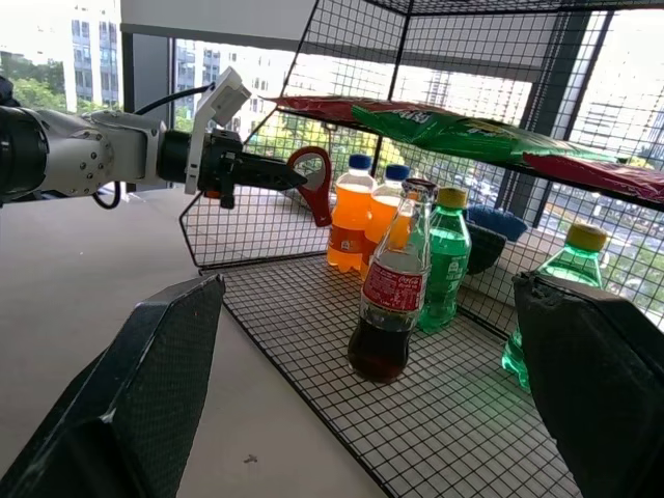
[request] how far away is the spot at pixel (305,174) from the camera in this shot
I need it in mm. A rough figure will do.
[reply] Approx. 413mm
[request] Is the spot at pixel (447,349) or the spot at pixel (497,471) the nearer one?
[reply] The spot at pixel (497,471)
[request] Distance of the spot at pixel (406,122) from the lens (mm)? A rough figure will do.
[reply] Approx. 299mm
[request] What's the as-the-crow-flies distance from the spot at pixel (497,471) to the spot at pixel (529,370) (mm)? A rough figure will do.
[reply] Approx. 247mm
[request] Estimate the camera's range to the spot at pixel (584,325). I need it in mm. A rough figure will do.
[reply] Approx. 71mm
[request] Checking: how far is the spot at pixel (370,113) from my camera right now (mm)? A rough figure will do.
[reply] Approx. 313mm
